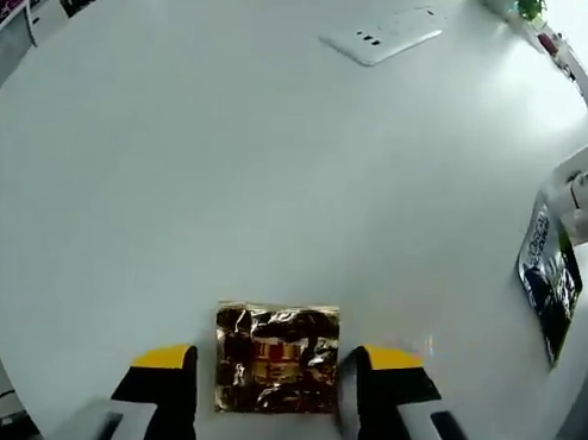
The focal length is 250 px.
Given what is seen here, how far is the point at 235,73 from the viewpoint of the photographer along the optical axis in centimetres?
16.3

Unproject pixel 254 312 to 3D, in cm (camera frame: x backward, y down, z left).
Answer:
(-11.8, 4.6, 2.0)

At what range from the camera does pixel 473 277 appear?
0.433ft

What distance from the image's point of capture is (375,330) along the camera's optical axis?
12.1cm

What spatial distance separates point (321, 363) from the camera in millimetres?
113

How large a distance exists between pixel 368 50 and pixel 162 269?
23.5 centimetres

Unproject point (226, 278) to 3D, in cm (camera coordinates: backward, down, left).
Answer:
(-12.3, 3.0, 3.4)

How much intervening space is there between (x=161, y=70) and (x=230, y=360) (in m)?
0.22

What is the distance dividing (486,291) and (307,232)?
13.2cm

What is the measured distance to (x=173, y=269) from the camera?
0.402ft

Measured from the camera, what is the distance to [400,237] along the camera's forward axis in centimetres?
13.6

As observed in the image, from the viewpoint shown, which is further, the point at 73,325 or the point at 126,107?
the point at 126,107

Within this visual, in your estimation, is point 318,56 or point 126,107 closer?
point 126,107

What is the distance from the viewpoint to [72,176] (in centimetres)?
13.3

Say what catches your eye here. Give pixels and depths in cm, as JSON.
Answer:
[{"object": "shiny gold packet", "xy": [277, 358], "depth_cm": 11.2}]

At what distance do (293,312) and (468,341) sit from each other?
0.12m

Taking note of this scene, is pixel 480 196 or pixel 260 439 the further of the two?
pixel 480 196

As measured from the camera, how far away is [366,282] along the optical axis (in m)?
0.13
